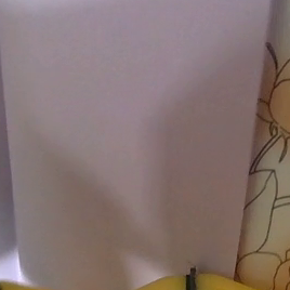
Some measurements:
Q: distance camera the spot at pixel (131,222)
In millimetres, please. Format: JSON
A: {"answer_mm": 111}
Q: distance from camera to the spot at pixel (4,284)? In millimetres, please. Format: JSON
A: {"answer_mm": 123}
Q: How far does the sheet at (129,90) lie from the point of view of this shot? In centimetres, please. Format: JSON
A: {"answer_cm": 10}
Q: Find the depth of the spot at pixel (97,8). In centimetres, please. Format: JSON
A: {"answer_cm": 10}
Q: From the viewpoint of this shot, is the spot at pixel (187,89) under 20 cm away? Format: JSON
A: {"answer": true}
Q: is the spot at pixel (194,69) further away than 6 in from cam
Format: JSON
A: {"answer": false}
